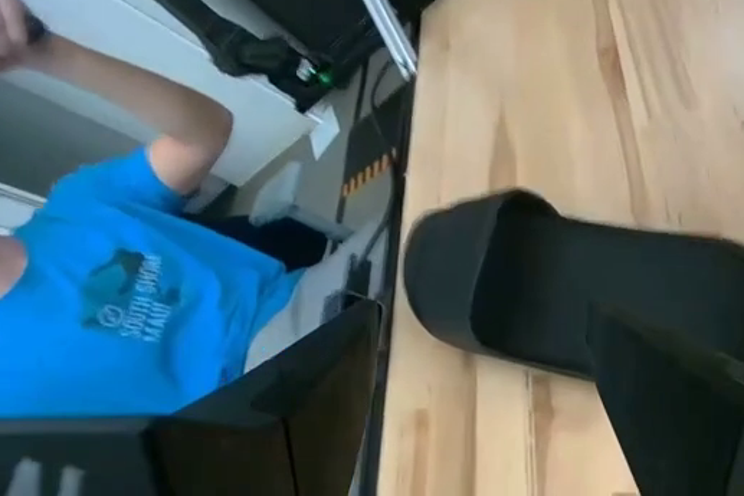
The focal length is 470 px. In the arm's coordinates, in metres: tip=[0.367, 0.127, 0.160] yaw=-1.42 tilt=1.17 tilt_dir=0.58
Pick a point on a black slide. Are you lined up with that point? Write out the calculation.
Black slide: at (510, 266)
Going straight down, the gripper lands at: (726, 436)
Error right in the image ≈ -0.074 m
Error up in the image ≈ 0.102 m
Image right, in the arm's axes = (cos(yaw), sin(yaw)) = (cos(-1.42), sin(-1.42)) = (0.150, -0.989)
Image up, in the arm's axes = (-sin(yaw), cos(yaw)) = (0.989, 0.150)
Move = error right · image right + error up · image up = -0.074 · (0.150, -0.989) + 0.102 · (0.989, 0.150) = (0.090, 0.088) m
Goal = tip + move = (0.367, 0.127) + (0.090, 0.088) = (0.457, 0.215) m
Distance to move = √(0.090² + 0.088²) = 0.126 m
Lined up (within 0.02 m)? 0.126 ≥ 0.02, so no
